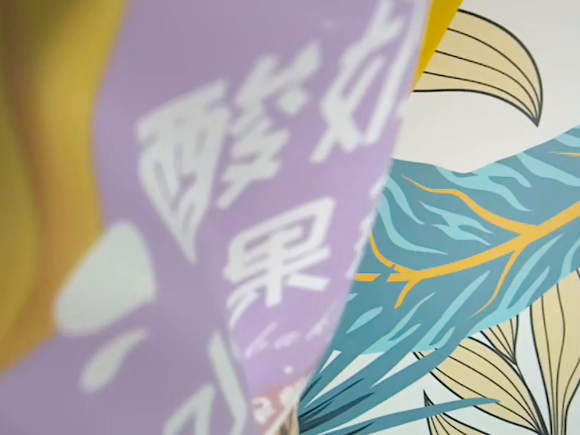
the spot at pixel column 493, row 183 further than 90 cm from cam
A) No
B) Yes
A
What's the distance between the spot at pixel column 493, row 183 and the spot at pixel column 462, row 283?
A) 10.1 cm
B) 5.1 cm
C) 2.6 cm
A
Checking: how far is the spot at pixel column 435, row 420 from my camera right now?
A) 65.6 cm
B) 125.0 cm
A
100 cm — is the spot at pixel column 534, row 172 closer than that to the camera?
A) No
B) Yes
B
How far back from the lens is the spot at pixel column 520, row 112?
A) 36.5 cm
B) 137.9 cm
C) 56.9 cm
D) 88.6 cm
C
